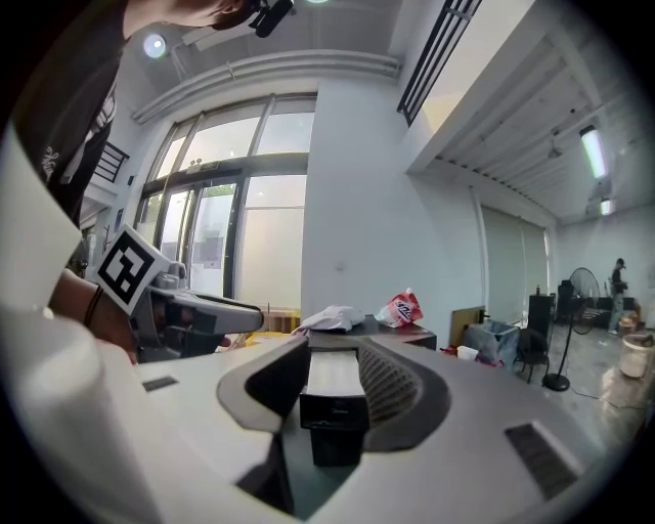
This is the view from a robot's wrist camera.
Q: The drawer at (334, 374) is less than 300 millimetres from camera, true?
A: Nope
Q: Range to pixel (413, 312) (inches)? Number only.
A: 32.2
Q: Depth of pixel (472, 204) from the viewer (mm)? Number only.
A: 1722
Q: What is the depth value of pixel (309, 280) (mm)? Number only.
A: 1456
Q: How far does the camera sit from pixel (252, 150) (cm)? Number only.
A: 186.2
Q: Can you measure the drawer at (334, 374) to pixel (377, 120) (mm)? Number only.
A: 2786
